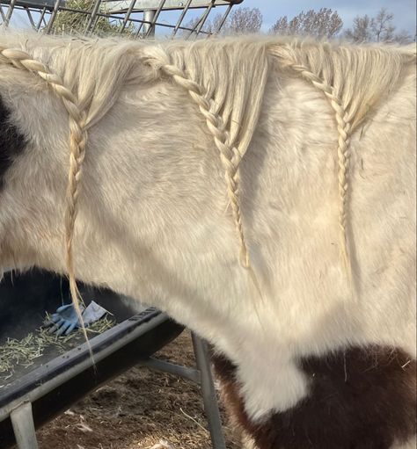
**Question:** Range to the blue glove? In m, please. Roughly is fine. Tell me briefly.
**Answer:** About 2.8 m.

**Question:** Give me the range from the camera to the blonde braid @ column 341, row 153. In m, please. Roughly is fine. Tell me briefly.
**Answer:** Roughly 1.7 m.

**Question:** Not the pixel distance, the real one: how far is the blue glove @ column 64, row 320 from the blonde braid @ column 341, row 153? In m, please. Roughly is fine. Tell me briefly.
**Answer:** roughly 1.5 m

